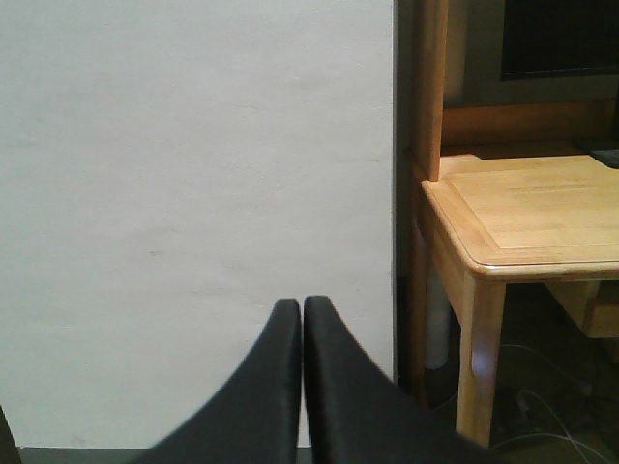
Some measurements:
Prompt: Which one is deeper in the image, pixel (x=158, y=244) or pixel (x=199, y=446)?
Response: pixel (x=158, y=244)

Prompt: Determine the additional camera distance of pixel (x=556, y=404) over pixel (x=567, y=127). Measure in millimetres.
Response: 280

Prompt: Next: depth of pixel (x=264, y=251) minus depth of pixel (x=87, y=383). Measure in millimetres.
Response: -150

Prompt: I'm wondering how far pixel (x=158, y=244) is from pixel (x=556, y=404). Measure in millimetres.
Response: 1100

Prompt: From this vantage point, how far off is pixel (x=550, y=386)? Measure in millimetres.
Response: 1332

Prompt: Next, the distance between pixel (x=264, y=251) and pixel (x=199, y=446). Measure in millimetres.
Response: 836

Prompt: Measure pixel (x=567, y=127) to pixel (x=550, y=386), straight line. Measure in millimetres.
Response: 749

